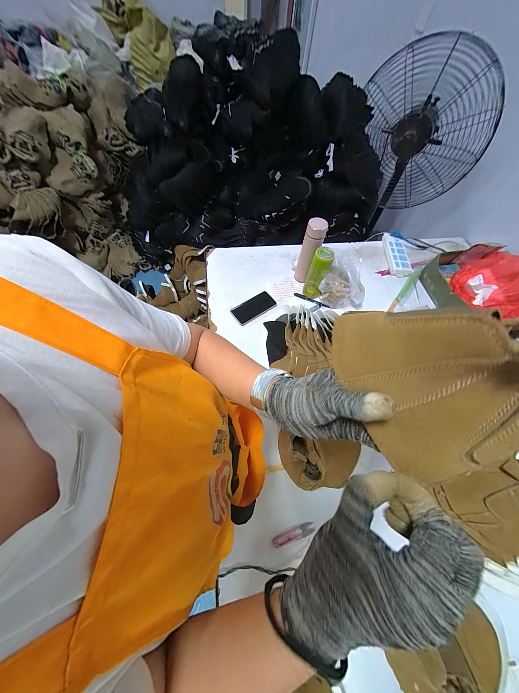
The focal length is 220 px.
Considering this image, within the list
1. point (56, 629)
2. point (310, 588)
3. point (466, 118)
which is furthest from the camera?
point (466, 118)

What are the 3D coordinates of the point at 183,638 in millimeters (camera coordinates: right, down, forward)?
(-75, 287, 221)

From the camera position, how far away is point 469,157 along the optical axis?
0.97m

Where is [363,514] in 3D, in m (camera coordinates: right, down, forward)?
(0.077, 0.124, 0.167)

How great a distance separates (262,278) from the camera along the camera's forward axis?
920 mm

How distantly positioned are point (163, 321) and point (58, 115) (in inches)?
78.54

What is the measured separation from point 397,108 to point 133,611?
1.63 metres

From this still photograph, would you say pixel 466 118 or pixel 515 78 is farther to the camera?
pixel 466 118

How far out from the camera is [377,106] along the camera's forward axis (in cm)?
104.6

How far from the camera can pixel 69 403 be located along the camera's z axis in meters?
0.16

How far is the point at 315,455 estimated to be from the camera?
0.48m

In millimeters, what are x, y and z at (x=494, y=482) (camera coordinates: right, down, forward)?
(428, 248, 409)

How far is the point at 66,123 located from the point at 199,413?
2.09 m

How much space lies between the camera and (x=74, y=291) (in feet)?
0.60

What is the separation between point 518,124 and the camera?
0.82m

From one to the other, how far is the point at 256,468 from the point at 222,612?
0.773 ft

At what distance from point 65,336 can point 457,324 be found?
0.28m

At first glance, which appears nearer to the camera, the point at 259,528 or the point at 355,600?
the point at 355,600

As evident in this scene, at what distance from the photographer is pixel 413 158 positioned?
1.06 meters

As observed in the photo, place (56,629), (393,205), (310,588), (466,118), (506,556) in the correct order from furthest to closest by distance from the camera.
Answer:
1. (393,205)
2. (466,118)
3. (506,556)
4. (310,588)
5. (56,629)

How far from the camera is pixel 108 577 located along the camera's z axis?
151 mm

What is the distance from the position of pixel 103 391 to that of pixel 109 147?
2238 mm
